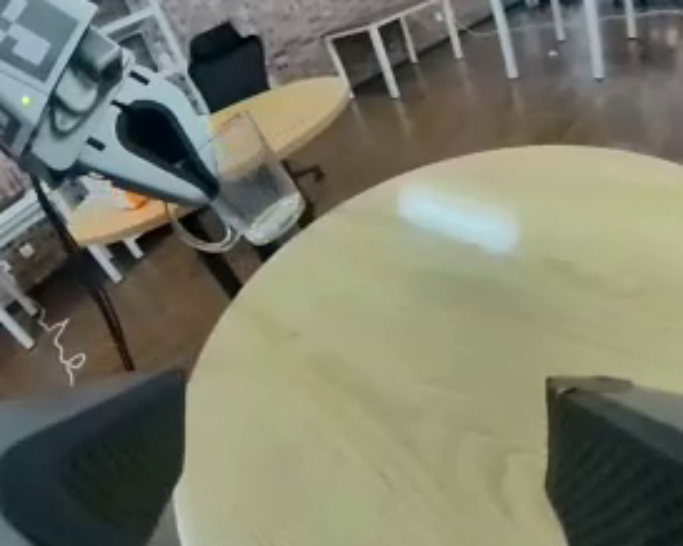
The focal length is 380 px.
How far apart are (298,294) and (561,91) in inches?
100.59

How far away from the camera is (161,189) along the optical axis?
24.7cm

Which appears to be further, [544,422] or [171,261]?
[171,261]

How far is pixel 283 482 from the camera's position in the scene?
27.4 cm

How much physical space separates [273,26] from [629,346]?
373.8 cm

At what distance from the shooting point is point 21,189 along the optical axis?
233.9 centimetres

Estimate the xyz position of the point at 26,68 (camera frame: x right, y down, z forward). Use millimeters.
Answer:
(-171, -99, 148)

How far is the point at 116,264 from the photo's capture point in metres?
2.601

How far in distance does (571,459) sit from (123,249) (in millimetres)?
3207

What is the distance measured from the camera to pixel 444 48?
4.027 metres

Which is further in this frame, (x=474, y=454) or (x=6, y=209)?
(x=6, y=209)

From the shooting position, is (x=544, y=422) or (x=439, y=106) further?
(x=439, y=106)

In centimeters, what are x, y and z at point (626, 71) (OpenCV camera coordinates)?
(199.1, -130.4, 195.9)

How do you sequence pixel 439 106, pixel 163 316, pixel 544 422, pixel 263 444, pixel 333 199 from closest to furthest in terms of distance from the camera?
pixel 544 422, pixel 263 444, pixel 163 316, pixel 333 199, pixel 439 106

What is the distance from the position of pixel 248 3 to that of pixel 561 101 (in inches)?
109.21

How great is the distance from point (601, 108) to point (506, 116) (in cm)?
58.3

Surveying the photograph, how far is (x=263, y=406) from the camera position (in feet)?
1.092

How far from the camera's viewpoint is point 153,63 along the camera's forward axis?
260.7 centimetres

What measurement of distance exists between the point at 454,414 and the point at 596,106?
7.637 feet

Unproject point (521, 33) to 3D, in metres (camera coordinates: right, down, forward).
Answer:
(2.085, -2.662, 3.474)

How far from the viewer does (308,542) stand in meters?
0.235

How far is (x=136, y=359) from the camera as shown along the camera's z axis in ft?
5.480

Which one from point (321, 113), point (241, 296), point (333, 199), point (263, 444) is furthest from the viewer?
point (333, 199)
